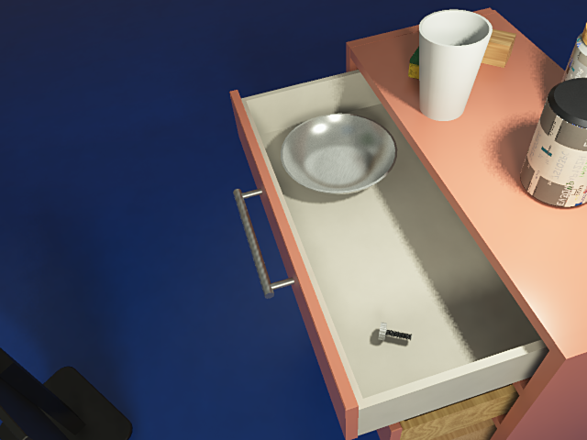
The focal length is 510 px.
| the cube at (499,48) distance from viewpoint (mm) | 670 |
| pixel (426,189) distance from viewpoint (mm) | 694 |
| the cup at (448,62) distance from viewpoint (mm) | 556 |
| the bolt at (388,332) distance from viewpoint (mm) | 550 |
